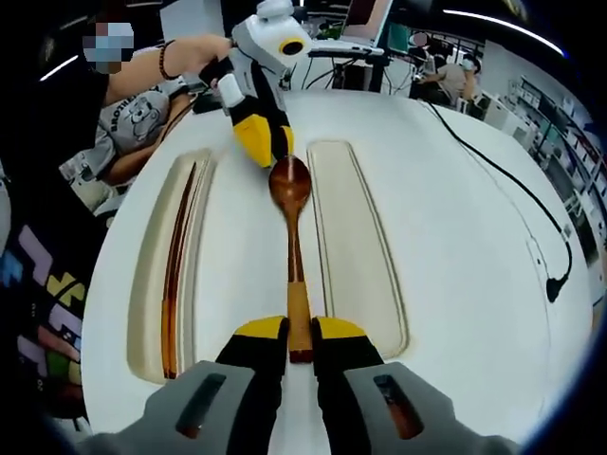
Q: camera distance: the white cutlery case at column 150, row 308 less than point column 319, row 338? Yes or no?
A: no
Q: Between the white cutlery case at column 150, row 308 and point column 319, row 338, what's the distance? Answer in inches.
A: 5.5 in
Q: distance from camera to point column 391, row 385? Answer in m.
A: Maybe 0.045 m.
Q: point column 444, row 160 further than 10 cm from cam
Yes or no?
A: yes
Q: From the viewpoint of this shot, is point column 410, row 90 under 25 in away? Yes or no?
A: no
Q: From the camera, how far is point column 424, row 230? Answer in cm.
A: Roughly 16.1 cm.
